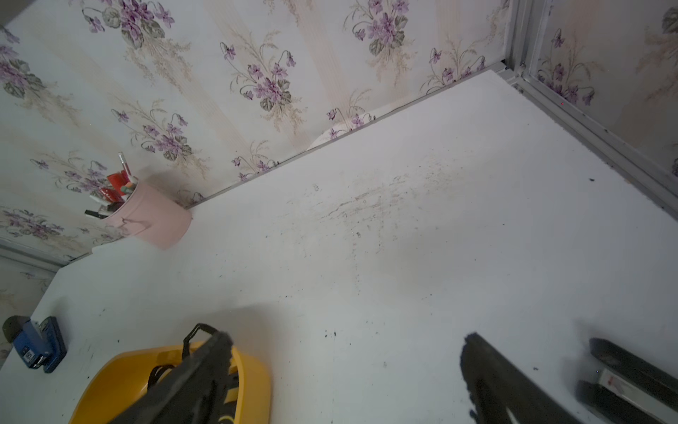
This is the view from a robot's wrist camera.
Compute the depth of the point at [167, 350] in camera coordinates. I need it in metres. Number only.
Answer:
0.283
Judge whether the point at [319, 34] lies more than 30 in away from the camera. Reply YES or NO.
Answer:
NO
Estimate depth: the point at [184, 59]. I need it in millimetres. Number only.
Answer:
385
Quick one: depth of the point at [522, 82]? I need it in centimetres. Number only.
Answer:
41.0
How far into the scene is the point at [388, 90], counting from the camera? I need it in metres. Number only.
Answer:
0.468
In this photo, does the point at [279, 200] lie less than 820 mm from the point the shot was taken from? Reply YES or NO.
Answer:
YES
